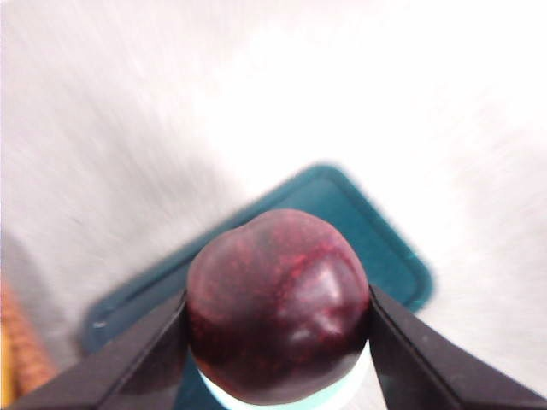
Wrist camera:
Test: the red apple width greater than 9 cm?
no
So how far away from us is the red apple in this picture in centimetres? A rough figure will do. Leave out the unit.
9
